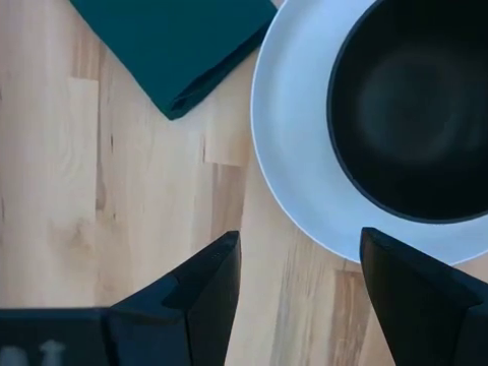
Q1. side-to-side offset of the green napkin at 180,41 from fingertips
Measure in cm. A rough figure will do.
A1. Left 8 centimeters

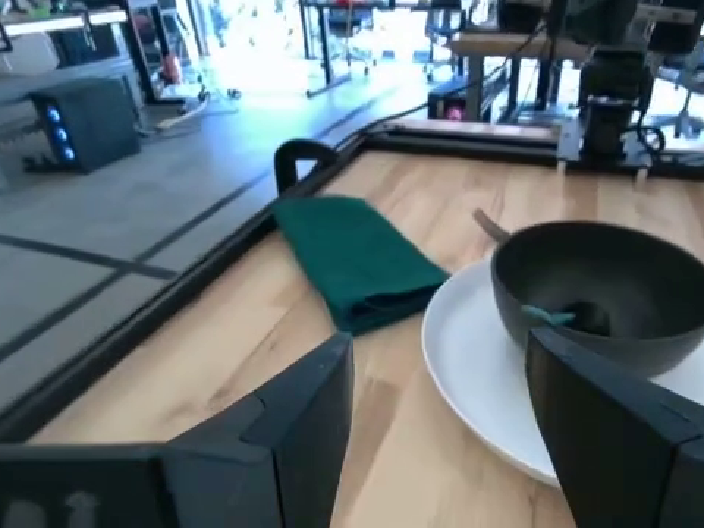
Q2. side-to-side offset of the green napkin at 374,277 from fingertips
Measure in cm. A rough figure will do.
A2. Left 3 centimeters

